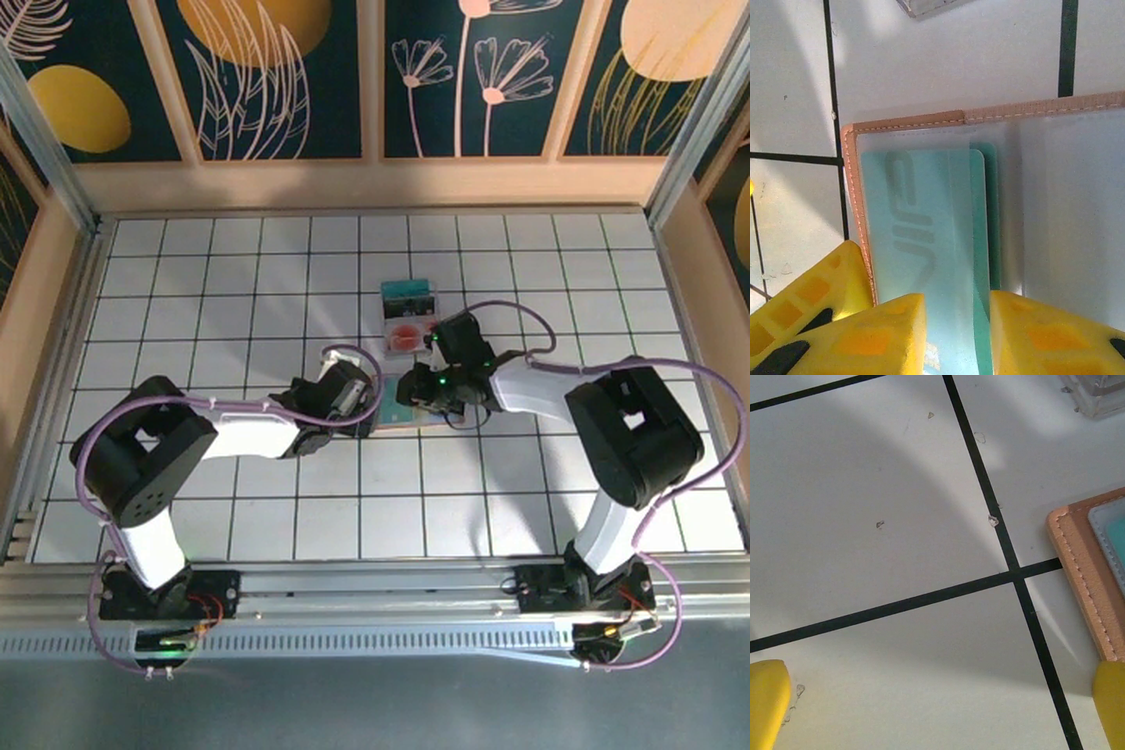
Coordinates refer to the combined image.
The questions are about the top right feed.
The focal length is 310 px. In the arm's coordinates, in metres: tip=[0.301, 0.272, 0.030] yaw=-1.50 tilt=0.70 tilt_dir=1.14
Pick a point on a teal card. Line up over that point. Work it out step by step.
Teal card: pixel (934, 253)
Going straight down, the gripper lands at: (968, 300)
Gap right in the image ≈ -0.012 m
Gap up in the image ≈ 0.014 m
Image right, in the arm's axes = (cos(yaw), sin(yaw)) = (cos(-1.50), sin(-1.50)) = (0.071, -0.997)
Image up, in the arm's axes = (-sin(yaw), cos(yaw)) = (0.997, 0.071)
Move = gap right × image right + gap up × image up = -0.012 × (0.071, -0.997) + 0.014 × (0.997, 0.071) = (0.013, 0.013) m
Goal = tip + move = (0.301, 0.272) + (0.013, 0.013) = (0.314, 0.285) m
Length of the move = √(0.013² + 0.013²) = 0.018 m
Lined up to begin with (within 0.02 m)? 0.018 < 0.02, so yes
